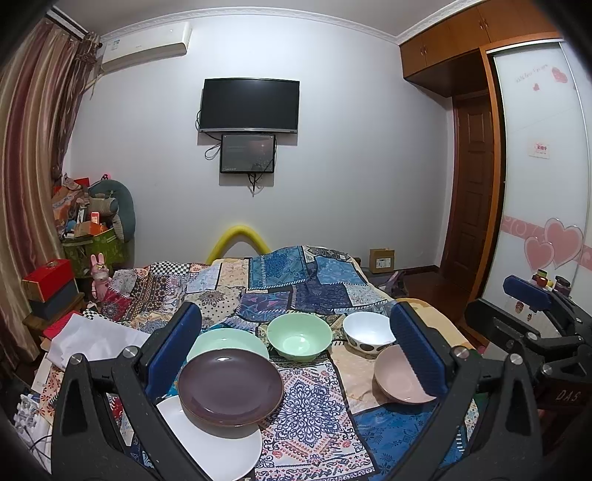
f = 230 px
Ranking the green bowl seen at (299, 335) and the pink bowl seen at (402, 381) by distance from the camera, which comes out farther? The green bowl
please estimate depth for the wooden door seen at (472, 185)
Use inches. 67.2 in
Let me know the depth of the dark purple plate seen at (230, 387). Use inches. 13.6 in
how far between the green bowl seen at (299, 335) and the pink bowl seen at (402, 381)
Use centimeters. 26.8 cm
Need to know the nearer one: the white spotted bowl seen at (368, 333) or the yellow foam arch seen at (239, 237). The white spotted bowl
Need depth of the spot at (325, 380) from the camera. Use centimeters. 37.3 cm
